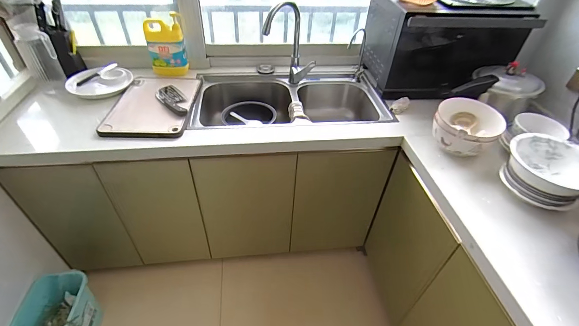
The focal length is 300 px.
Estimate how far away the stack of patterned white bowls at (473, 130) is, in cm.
98.8
